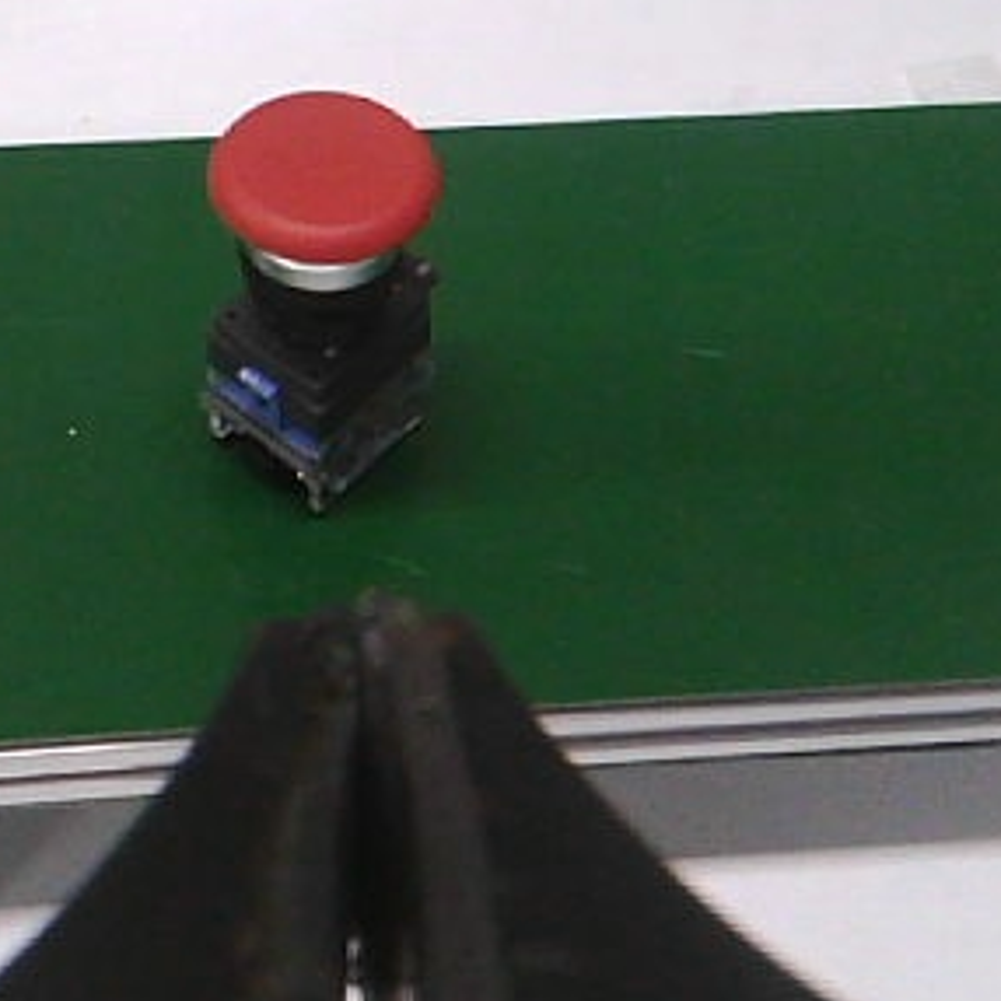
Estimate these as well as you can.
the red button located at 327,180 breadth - 38 millimeters.
